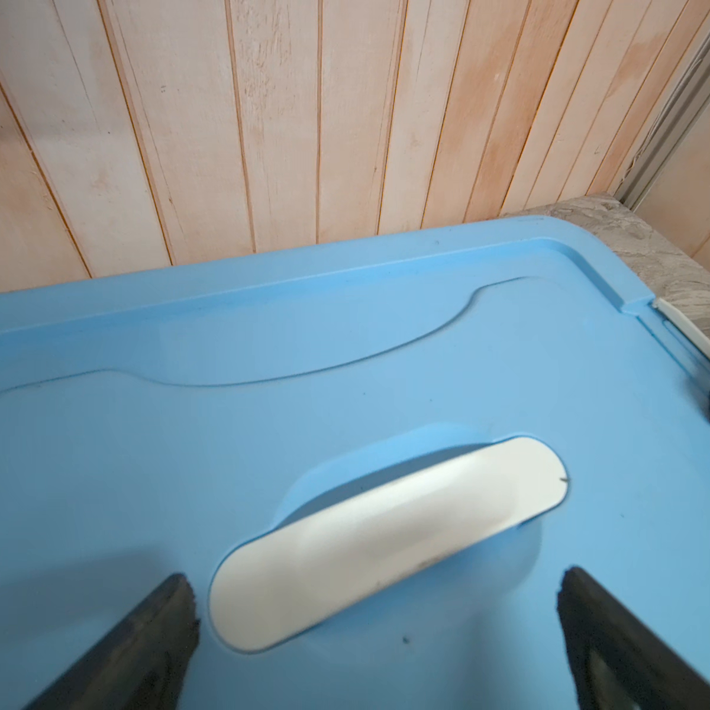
**Measure the gap from the fingertips to the blue lid at (69, 437). Use inches.**
4.0 inches

